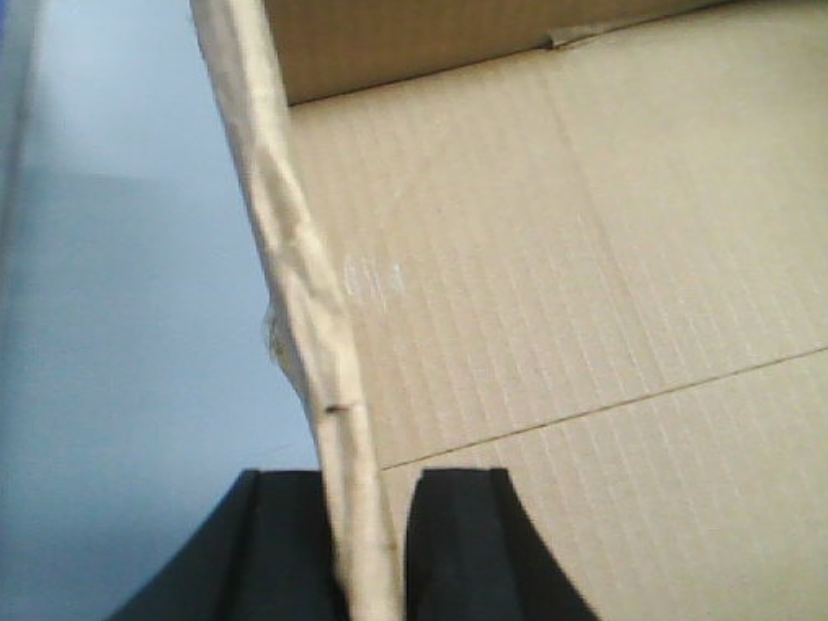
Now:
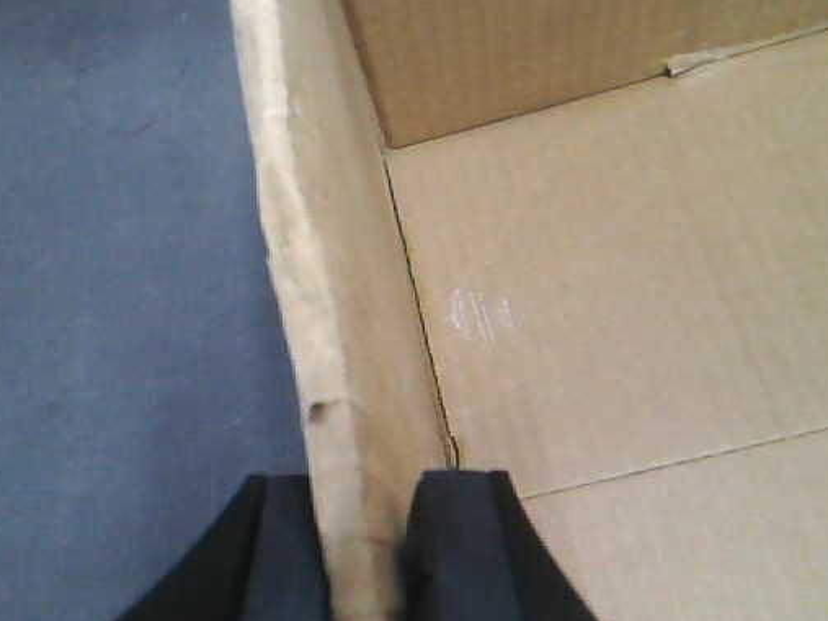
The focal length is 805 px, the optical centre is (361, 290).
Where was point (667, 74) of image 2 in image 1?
[549, 45]
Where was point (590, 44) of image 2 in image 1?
[481, 13]
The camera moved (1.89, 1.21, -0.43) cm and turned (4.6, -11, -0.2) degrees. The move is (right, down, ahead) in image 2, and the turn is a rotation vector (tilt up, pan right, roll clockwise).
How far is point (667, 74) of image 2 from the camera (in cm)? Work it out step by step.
In image 1: (549, 45)
Lens distortion: small
Corrected for the turn = (549, 45) rotated by (-4.6, 11, 0.2) degrees = (717, 102)
Disparity in x = 717 - 667 = 50 px
Pixels from centre = 717 - 361 = 356 px
Depth = (focal length * move right - pixels from centre * move ahead) / disparity = (805 * 1.89 - 356 * (-0.43)) / 50 = (1521.45 - (-153.08)) / 50 = 1674.53 / 50 = 33.5 cm
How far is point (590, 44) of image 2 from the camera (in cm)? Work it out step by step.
In image 1: (481, 13)
Lens distortion: small
Corrected for the turn = (481, 13) rotated by (-4.6, 11, 0.2) degrees = (642, 73)
Disparity in x = 642 - 590 = 52 px
Pixels from centre = 642 - 361 = 281 px
Depth = (focal length * move right - pixels from centre * move ahead) / disparity = (805 * 1.89 - 281 * (-0.43)) / 52 = (1521.45 - (-120.83)) / 52 = 1642.28 / 52 = 31.6 cm
